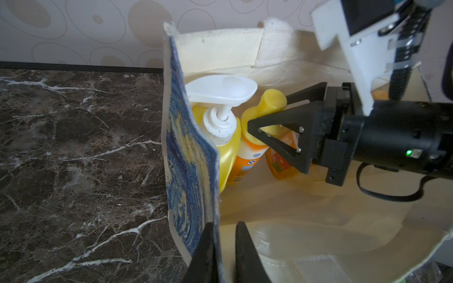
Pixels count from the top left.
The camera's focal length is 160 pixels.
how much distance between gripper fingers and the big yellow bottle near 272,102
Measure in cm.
12.9 cm

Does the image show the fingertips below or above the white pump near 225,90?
below

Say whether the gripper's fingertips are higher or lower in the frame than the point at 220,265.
higher

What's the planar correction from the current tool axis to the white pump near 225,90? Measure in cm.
right by 0.1 cm, up by 6.7 cm

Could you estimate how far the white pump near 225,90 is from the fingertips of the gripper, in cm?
8.6 cm

